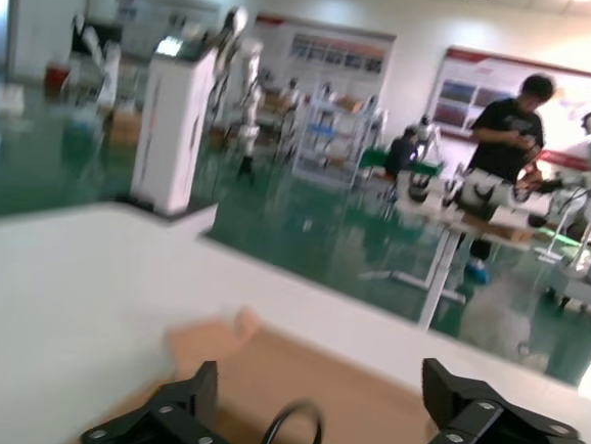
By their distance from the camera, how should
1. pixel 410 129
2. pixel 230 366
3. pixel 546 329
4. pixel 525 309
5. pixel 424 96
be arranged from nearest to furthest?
1. pixel 230 366
2. pixel 546 329
3. pixel 525 309
4. pixel 410 129
5. pixel 424 96

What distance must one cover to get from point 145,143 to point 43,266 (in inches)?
69.52

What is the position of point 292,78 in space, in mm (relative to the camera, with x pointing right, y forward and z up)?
(-44, 7073, 2548)

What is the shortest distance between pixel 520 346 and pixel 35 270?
2344 mm

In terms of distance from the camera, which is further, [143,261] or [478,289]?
[478,289]

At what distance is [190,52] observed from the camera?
2.137m

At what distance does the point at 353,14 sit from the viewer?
6675mm

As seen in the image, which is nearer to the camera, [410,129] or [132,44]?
[410,129]

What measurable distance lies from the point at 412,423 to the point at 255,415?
0.620ft

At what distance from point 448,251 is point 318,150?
458.1 centimetres

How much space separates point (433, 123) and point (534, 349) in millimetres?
5053

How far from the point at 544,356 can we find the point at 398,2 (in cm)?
616.4

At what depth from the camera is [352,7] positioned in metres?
6.667

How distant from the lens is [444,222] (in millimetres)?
1725

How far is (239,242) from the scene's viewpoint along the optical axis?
2.726m

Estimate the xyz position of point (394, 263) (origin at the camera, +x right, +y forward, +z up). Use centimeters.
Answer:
(76.6, 309.5, -32.1)

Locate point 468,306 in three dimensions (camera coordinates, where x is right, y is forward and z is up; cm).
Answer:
(111.7, 254.6, -54.4)

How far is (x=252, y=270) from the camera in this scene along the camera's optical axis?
2.356ft

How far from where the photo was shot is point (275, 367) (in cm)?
45.6

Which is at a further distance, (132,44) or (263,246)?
(132,44)

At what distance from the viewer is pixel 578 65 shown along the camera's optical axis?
18.772 feet

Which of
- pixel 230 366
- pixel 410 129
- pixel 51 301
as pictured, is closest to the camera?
pixel 230 366

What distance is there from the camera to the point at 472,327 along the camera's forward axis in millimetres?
2236
